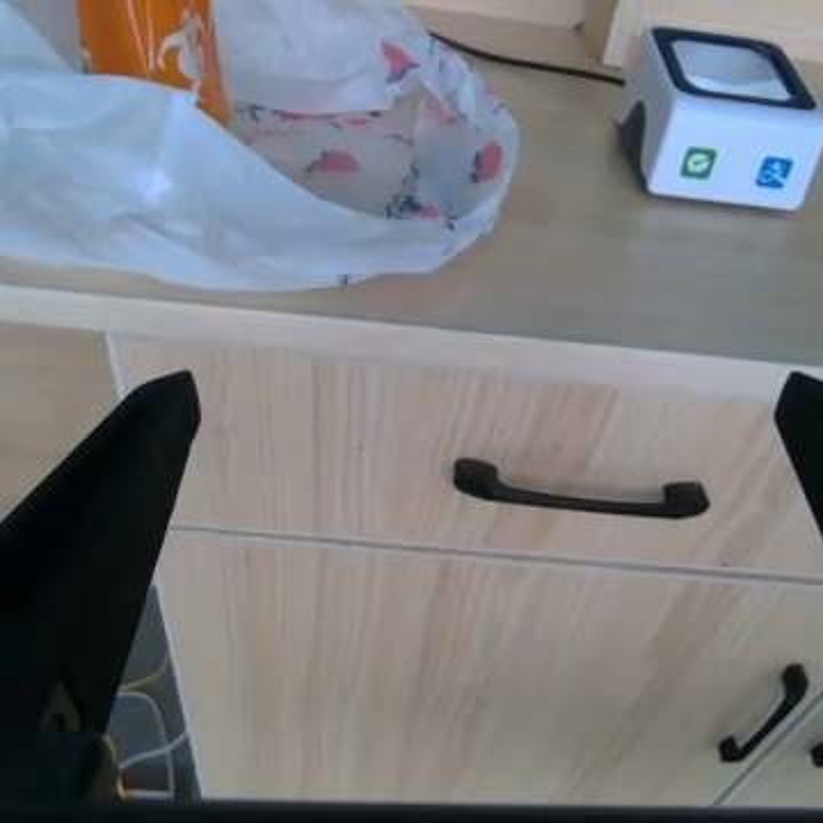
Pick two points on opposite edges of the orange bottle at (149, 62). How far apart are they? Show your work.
Real span ≈ 5.9 cm
Opposite edges: (90, 62), (218, 62)
Apparent span = 218 - 90 = 128 px
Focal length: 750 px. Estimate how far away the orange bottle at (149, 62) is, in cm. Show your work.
Depth = focal length · real span / apparent span = 750 · 5.9 / 128 = 34.6 cm
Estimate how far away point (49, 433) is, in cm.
102.0
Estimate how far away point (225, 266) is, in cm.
29.3
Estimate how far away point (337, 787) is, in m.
0.645
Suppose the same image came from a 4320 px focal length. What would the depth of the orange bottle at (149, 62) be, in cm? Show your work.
Depth = focal length · real span / apparent span = 4320 · 5.9 / 128 = 199.1 cm
